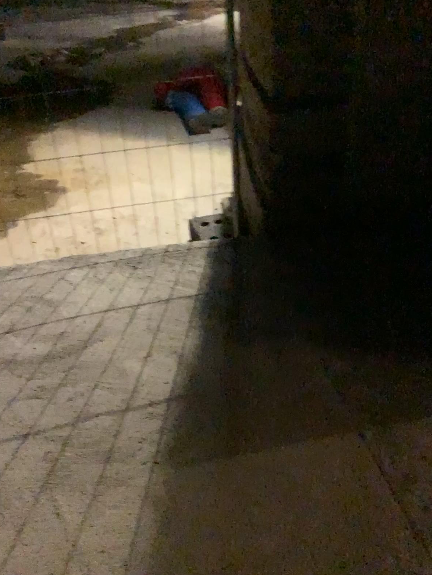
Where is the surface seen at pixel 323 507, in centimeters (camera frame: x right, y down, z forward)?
(28, 58, 153)

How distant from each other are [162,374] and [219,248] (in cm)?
95

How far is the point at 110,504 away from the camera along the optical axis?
63.0 inches

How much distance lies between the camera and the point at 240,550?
57.0 inches

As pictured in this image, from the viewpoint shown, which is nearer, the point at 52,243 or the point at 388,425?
the point at 388,425

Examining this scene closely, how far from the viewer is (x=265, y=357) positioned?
2.08 metres

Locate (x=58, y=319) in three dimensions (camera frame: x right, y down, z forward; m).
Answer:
(-0.66, 0.13, 2.41)

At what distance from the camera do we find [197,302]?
2.44 meters

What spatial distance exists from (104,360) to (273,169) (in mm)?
1395

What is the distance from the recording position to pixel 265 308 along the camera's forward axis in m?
2.36

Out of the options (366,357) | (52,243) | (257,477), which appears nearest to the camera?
(257,477)

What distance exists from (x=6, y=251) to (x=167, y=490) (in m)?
2.47

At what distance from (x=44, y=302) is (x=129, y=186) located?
205 centimetres

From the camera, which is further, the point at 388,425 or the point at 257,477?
the point at 388,425

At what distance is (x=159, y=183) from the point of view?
442cm

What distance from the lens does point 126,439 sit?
5.92ft

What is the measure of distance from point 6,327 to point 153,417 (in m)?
0.88

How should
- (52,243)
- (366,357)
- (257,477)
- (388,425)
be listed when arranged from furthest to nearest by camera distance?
(52,243) → (366,357) → (388,425) → (257,477)

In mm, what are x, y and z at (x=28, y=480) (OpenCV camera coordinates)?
(-550, 566, 1693)

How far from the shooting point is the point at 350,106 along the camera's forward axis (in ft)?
8.96

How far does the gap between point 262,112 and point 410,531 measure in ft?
6.95

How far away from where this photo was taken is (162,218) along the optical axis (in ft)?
12.7

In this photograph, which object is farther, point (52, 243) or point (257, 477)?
point (52, 243)
